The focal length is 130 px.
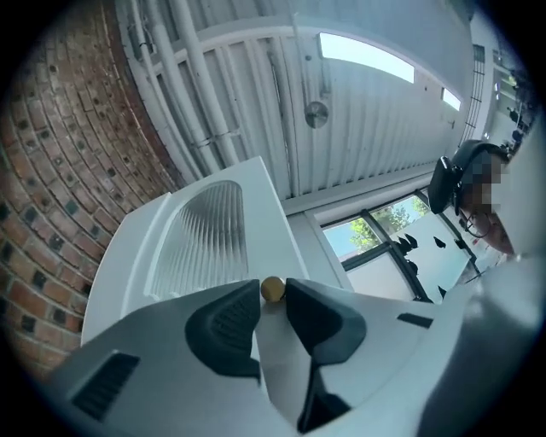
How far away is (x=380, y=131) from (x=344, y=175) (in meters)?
0.850

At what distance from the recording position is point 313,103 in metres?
0.736

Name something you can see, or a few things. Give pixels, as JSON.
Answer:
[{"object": "ribbed glass panel", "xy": [206, 240]}, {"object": "small brass knob", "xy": [271, 289]}]

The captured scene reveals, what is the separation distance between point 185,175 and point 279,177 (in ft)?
3.505

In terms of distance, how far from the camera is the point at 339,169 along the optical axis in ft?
5.560

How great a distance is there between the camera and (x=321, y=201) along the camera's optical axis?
1.770 meters

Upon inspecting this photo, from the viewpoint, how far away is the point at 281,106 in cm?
103.6

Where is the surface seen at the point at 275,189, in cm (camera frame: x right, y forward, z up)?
(3.6, 173.5, 36.1)

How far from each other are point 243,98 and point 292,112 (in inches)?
19.08

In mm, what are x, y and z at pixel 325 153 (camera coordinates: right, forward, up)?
(660, 1473, 801)

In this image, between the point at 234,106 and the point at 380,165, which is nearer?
the point at 234,106

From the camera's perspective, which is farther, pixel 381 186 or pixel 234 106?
pixel 381 186

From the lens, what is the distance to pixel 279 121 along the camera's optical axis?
1133 mm

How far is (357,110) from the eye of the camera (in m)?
1.101

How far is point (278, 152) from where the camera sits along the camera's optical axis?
136.6 centimetres

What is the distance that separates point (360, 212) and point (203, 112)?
2481 millimetres

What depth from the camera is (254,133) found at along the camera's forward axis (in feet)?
3.845

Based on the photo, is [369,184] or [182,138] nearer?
[182,138]
